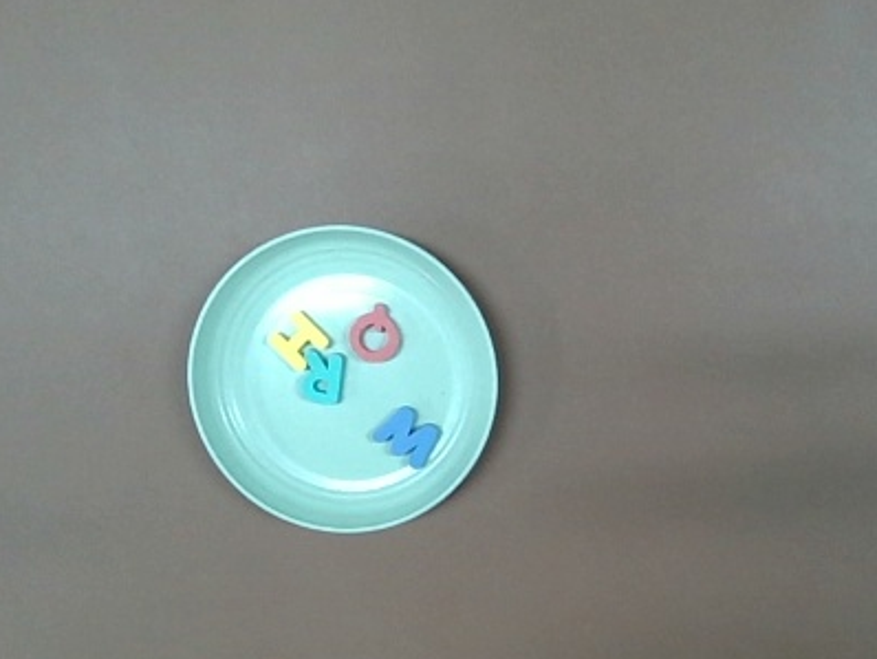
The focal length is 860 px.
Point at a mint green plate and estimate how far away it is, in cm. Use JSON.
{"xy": [360, 463], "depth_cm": 57.9}
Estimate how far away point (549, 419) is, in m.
0.584
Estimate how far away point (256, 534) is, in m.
0.598
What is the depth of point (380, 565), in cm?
60.2
